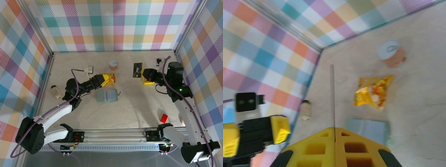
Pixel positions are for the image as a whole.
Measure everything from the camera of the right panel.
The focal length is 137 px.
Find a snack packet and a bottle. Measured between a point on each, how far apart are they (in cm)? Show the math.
Snack packet: pixel (372, 91), depth ≈ 41.2 cm
Bottle: pixel (305, 110), depth ≈ 71.7 cm
Offset across the image ≈ 28.8 cm
Depth offset = 71.7 - 41.2 = 30.5 cm
Distance = √(offset across the image² + depth offset²) = √(28.8² + 30.5²) = 41.9 cm
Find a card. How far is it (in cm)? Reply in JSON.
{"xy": [332, 97], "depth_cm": 64.3}
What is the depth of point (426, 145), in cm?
31.2
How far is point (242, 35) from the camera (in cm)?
71.8
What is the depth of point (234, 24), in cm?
69.7
